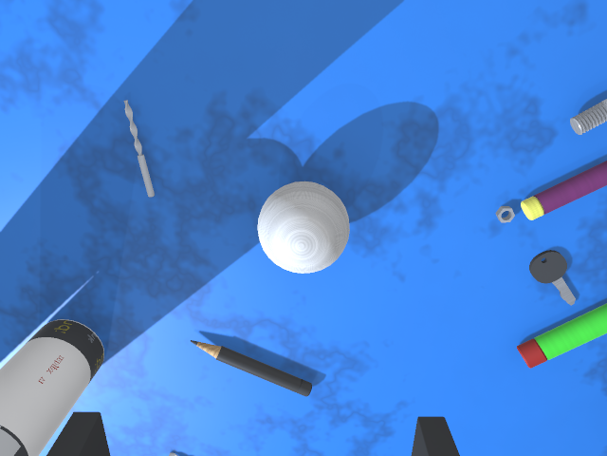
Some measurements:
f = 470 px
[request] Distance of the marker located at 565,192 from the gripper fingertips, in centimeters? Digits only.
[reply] 25.0
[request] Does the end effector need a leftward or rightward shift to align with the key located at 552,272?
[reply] right
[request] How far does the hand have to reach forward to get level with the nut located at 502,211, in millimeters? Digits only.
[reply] 188
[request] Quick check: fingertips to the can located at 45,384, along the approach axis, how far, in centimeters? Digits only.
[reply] 13.4
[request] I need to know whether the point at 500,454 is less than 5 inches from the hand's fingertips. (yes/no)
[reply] no
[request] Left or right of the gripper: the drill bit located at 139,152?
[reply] left
